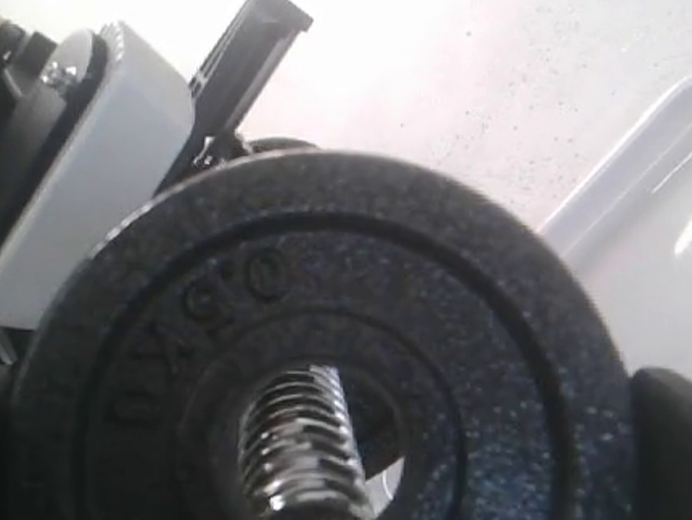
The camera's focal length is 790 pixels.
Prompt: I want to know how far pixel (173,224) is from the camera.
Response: 9.6 centimetres

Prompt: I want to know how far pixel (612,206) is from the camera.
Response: 33.6 centimetres

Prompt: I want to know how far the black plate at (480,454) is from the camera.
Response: 10.1 centimetres

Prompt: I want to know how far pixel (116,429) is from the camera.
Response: 9.7 centimetres

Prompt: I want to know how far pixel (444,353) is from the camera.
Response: 10.0 centimetres

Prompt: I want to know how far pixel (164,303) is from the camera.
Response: 9.6 centimetres

